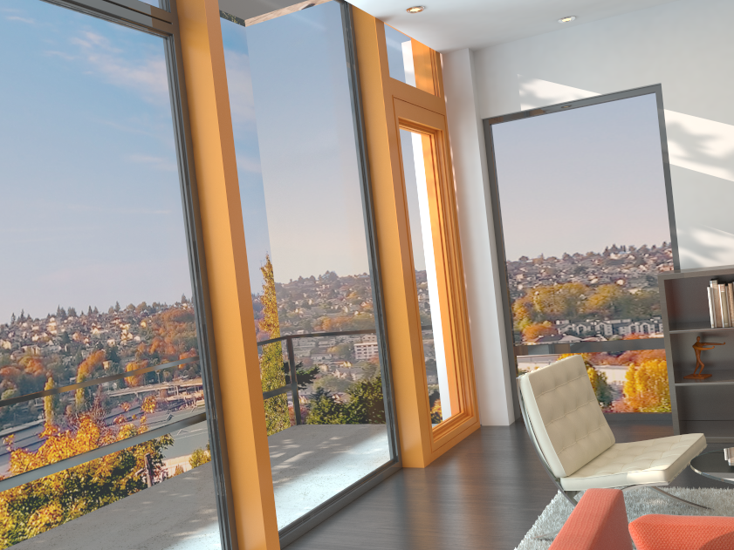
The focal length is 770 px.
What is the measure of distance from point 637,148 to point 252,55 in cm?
329

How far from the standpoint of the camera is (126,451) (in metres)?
3.15

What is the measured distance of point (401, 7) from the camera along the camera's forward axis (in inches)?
207

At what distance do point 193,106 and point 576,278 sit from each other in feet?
12.4

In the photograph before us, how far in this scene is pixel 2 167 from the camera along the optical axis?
9.03 feet

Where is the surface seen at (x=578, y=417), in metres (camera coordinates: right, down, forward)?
(1.06, 0.72, 3.93)

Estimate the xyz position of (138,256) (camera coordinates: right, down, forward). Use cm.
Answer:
(-100, -8, 333)

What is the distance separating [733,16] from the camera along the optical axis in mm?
5716

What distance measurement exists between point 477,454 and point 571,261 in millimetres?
1825

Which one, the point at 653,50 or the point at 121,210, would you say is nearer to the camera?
the point at 121,210

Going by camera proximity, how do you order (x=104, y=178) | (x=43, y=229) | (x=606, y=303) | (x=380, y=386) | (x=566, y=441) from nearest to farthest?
1. (x=43, y=229)
2. (x=104, y=178)
3. (x=566, y=441)
4. (x=380, y=386)
5. (x=606, y=303)

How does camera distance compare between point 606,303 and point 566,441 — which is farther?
point 606,303

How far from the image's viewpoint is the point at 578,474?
12.1ft

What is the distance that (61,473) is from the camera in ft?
9.35

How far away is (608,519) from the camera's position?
2238 mm

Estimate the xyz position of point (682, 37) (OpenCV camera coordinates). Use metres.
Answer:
(2.33, -1.76, 5.87)

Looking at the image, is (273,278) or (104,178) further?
(273,278)

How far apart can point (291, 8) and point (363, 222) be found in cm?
148

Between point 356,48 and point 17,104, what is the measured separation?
304cm

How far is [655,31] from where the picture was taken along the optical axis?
5.95 metres

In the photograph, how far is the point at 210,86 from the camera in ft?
11.9

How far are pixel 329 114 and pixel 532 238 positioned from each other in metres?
2.30

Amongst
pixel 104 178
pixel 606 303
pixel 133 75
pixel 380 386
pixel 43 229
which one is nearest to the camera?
pixel 43 229
